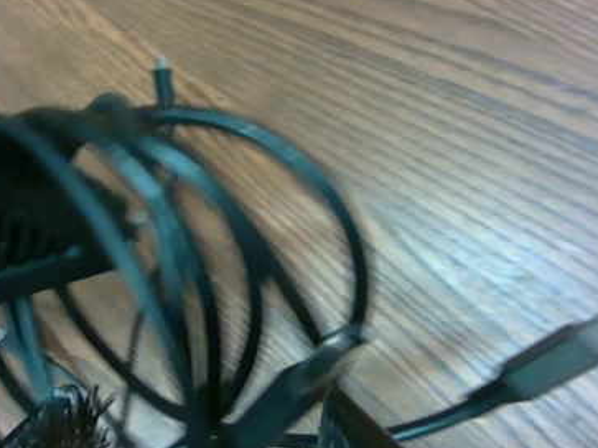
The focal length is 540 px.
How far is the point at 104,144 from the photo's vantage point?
108mm

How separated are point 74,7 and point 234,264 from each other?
9.07 inches

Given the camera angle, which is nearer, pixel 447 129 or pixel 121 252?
pixel 121 252

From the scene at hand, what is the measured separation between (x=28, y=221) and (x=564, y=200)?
0.246 meters

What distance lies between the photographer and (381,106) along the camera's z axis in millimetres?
303

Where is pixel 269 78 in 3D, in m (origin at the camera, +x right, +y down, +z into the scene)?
(-0.019, -0.087, 0.320)

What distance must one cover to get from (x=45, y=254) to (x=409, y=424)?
0.181 m

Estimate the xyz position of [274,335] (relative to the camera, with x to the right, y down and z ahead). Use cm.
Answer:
(-1.4, 6.0, 29.0)

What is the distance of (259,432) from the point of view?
0.362 feet

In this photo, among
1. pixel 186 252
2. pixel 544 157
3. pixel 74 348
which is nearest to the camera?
pixel 186 252

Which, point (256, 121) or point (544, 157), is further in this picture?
point (256, 121)

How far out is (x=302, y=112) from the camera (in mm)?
312

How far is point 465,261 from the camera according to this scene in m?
0.280

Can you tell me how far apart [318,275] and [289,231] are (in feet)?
0.097

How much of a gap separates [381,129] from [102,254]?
7.84 inches

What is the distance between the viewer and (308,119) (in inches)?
12.21

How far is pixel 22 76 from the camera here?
1.185 feet

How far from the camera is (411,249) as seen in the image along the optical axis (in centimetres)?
28.6

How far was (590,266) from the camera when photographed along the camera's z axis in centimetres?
26.9

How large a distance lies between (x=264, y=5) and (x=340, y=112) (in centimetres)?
8.8

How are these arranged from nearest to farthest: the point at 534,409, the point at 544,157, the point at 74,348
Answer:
the point at 534,409 < the point at 544,157 < the point at 74,348

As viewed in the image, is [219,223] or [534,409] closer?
[534,409]

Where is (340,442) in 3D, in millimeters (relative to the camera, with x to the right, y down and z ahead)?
(6, 33, 82)
